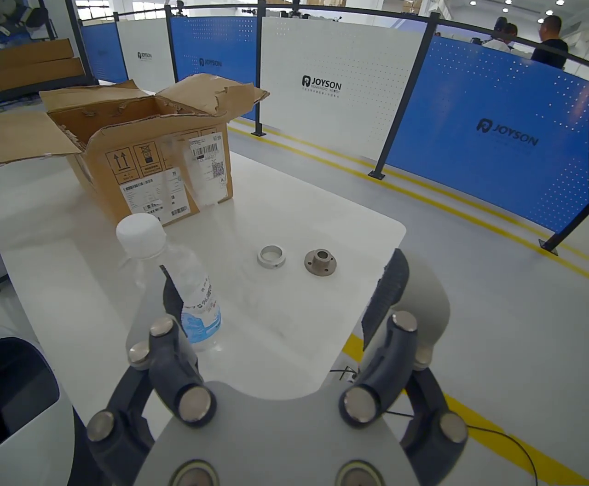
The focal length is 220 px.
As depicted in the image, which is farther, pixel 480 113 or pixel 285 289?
pixel 480 113

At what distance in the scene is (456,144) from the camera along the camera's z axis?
1485mm

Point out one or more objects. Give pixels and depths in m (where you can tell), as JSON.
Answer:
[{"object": "clear water bottle", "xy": [183, 285]}, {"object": "white ring", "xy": [271, 256]}, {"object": "grey metal flange", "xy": [320, 263], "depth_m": 0.362}]

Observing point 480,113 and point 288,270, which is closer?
point 288,270

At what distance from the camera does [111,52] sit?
2.701 m

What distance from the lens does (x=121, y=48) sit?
261.4 cm

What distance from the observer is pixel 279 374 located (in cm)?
25.7

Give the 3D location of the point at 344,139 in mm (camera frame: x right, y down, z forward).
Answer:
(537, -921, 1929)

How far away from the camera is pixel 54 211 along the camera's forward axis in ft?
1.396

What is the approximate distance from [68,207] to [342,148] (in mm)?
1993

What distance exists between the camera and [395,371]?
64 mm

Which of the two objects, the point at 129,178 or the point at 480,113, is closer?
the point at 129,178

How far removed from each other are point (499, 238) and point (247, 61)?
8.546 feet

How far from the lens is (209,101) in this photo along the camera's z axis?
17.11 inches

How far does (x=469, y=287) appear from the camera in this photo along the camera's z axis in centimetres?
116.2

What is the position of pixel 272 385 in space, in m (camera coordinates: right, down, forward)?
(-0.014, 0.161, 0.249)

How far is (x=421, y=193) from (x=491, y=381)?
137.6cm

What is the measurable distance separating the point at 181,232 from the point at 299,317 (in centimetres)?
26.9
